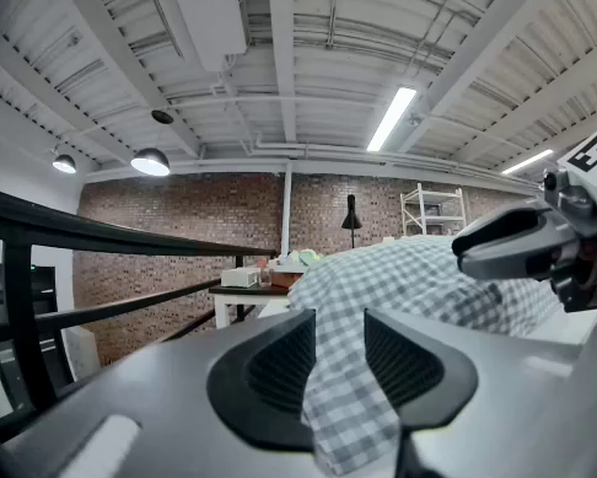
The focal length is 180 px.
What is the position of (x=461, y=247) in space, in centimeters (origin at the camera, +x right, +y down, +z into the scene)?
(15.6, 1.3, 13.8)

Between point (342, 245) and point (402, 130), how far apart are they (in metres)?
2.183

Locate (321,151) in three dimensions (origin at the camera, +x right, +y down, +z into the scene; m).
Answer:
(0.347, -1.480, 2.931)

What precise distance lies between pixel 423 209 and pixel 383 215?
777 mm

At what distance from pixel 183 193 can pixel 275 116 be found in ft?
7.451

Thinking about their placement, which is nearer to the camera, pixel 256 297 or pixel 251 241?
pixel 256 297

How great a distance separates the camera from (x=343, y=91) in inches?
76.54

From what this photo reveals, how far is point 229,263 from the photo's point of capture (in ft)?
10.750

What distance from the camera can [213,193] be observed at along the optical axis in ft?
10.999

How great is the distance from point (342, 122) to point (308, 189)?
1284 millimetres

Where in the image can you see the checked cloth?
[347, 395]

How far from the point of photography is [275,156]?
127.02 inches

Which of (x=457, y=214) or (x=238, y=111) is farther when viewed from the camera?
(x=457, y=214)

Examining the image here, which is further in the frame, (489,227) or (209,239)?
(209,239)

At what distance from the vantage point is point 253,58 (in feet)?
5.114

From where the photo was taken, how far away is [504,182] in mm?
2716

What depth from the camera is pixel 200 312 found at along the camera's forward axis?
340.5cm

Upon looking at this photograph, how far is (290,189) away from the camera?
325.6 cm
